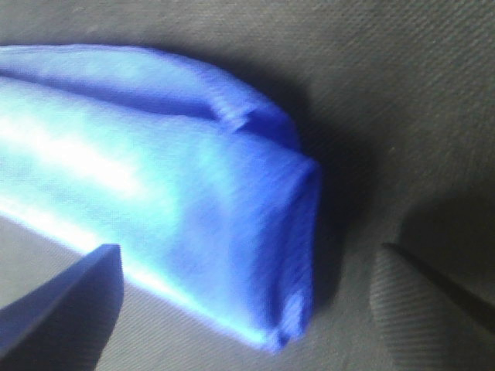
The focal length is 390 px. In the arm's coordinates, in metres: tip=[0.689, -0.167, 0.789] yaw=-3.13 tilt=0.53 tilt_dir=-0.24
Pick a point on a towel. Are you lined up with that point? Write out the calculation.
Towel: pixel (141, 150)
Where the gripper would land: (248, 272)
Error right in the picture ≈ -0.043 m
Error up in the picture ≈ 0.034 m
Picture right, in the arm's axes = (cos(yaw), sin(yaw)) = (cos(-3.13), sin(-3.13)) = (-1.000, -0.012)
Picture up, in the arm's axes = (-sin(yaw), cos(yaw)) = (0.012, -1.000)
Move = error right * picture right + error up * picture up = -0.043 * (-1.000, -0.012) + 0.034 * (0.012, -1.000) = (0.043, -0.033) m
New position = tip + move = (0.689, -0.167) + (0.043, -0.033) = (0.732, -0.200) m
Length of the move = sqrt(0.043^2 + (-0.033)^2) = 0.054 m
Lined up (within 0.02 m)? 0.054 >= 0.02, so no
